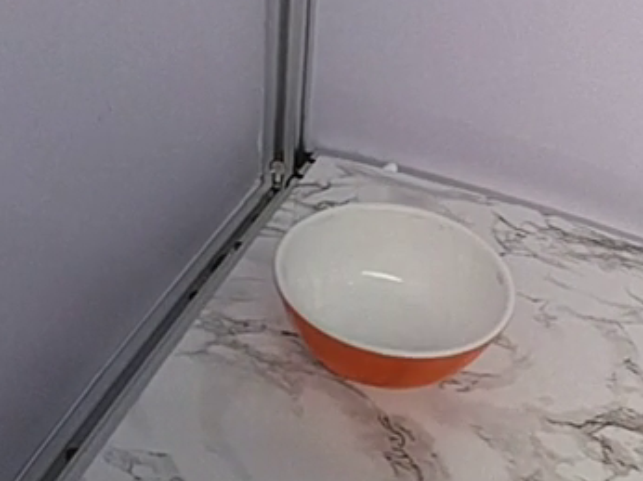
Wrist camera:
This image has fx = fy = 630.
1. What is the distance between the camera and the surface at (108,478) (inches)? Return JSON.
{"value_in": 10.0}
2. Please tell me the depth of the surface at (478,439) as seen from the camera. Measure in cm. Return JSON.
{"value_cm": 29.0}
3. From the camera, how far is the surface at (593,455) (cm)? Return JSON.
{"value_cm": 28.5}
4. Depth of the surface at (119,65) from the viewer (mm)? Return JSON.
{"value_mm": 310}
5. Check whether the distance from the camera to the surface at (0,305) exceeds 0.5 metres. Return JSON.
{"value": false}
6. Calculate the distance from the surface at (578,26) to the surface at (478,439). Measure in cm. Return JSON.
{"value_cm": 31.5}
